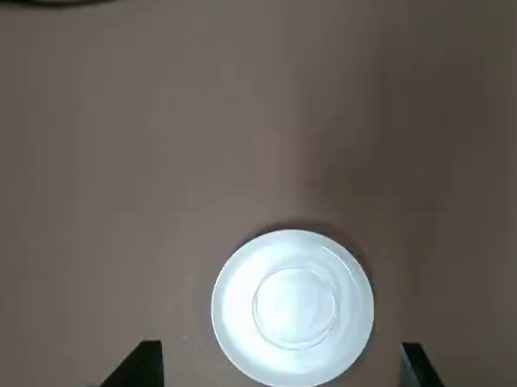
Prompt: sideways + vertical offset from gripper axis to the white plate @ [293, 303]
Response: 1 cm to the left, then 9 cm down

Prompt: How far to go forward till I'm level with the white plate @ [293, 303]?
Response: 31 cm

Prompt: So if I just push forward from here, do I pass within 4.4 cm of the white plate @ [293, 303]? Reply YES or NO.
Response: NO

